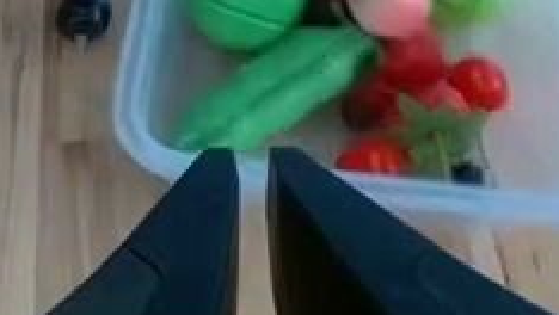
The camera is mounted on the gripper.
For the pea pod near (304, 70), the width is 33 mm.
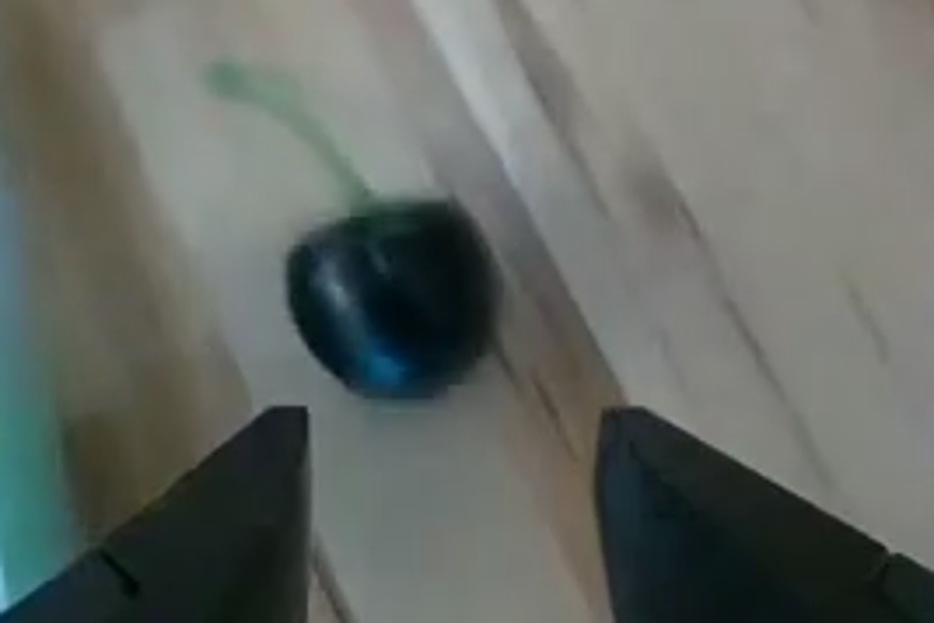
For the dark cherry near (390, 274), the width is 26 mm.
